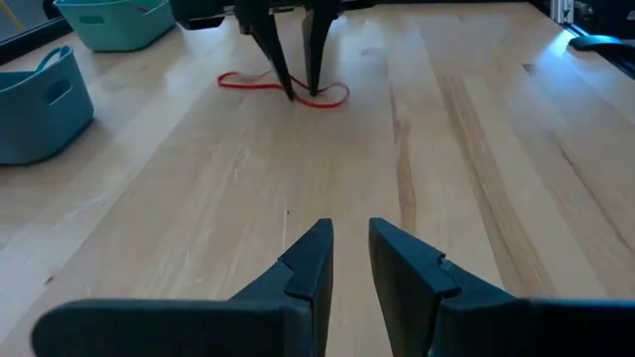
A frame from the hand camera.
Question: Sideways distance, fingertips to the teal basket at <117, 26>? Use a full sentence.
Answer: Compared with the fingertips, the teal basket at <117, 26> sits off to the side by 26.4 centimetres to the left.

Question: Gripper-to-blue basket at <47, 109> alignment offset, please. Use a full sentence.
Answer: Centering the claw on the blue basket at <47, 109> means moving it 21.5 centimetres to the left and 2.5 centimetres up.

Question: What vertical jog, in the gripper's frame, puts the fingertips in line with the teal basket at <117, 26>? Use a full sentence.
Answer: In gripper coordinates, the vertical delta from the gripper's pointing axis to the teal basket at <117, 26> is 10.3 centimetres up.

Question: Tell me the distance from the viewpoint to the blue basket at <47, 109>. Use a full sentence.
Answer: The photo places the blue basket at <47, 109> at a depth of 23.8 centimetres.

